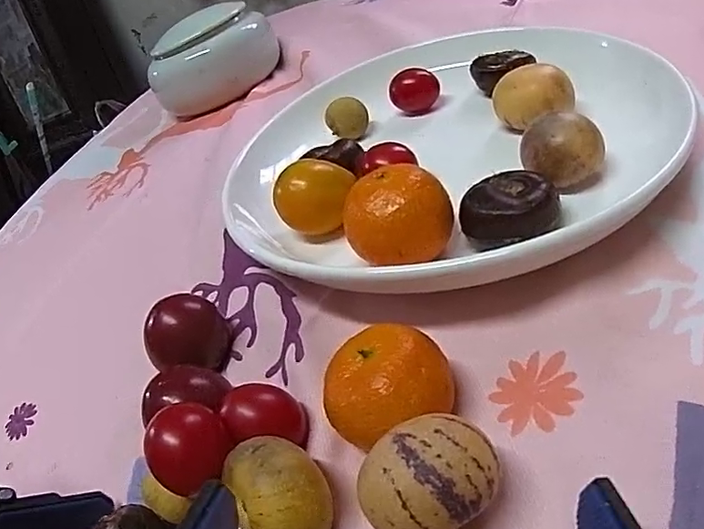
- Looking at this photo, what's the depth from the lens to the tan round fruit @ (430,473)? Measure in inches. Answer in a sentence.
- In this image, the depth of the tan round fruit @ (430,473) is roughly 5.6 in.
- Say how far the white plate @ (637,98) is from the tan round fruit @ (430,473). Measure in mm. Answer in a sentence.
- A straight line from the white plate @ (637,98) to the tan round fruit @ (430,473) would be 244 mm long.
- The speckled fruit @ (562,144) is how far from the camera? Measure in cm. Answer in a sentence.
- The camera is separated from the speckled fruit @ (562,144) by 23.0 cm.
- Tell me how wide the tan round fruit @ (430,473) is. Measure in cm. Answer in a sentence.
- A gripper closing on the tan round fruit @ (430,473) needs an opening of about 3.9 cm.
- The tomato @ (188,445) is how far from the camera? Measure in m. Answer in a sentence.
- Measured from the camera, the tomato @ (188,445) is 0.170 m away.
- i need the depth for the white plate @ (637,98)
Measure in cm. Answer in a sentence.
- The distance between the lens and the white plate @ (637,98) is 27.1 cm.
